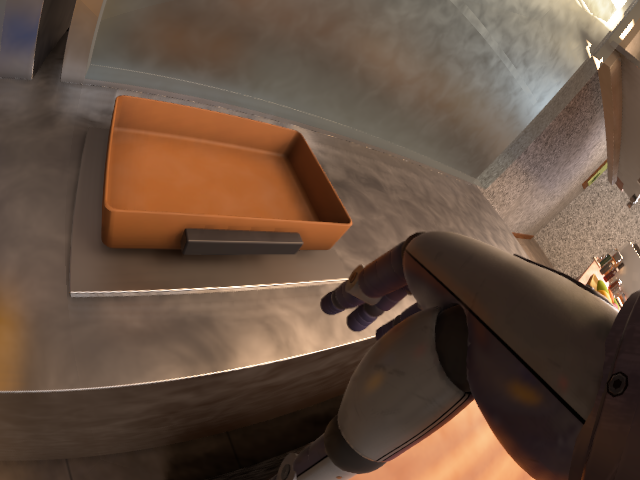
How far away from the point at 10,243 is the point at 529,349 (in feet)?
1.162

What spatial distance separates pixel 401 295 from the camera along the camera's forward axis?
19.5 cm

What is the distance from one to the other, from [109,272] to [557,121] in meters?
3.412

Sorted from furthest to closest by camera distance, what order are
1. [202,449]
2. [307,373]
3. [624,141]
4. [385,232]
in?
[624,141] > [202,449] > [385,232] > [307,373]

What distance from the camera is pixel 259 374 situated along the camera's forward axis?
0.312 metres

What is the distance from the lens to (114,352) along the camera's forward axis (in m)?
0.212

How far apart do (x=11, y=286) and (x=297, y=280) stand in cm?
29.5

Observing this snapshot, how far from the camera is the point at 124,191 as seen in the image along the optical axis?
0.278 m

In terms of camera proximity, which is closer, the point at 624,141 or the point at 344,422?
the point at 344,422

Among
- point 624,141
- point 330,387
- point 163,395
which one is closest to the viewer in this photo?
point 163,395

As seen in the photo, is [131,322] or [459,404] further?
[131,322]

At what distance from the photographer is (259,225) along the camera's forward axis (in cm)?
29.6

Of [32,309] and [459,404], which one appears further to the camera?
[32,309]

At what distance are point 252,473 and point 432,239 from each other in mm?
868

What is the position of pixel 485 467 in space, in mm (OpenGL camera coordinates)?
(140, -192, -202)

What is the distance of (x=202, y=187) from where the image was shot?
0.342m

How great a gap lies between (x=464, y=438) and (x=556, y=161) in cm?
413.2

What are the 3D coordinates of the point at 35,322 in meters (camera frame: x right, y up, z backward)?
(-0.226, -0.066, -0.182)

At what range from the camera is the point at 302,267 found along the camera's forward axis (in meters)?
0.381

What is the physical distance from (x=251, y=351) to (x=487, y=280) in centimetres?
25.4

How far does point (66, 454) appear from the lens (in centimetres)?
53.0

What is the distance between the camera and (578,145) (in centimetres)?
302.3

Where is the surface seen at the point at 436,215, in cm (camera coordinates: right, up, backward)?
(28.2, 5.9, -74.9)
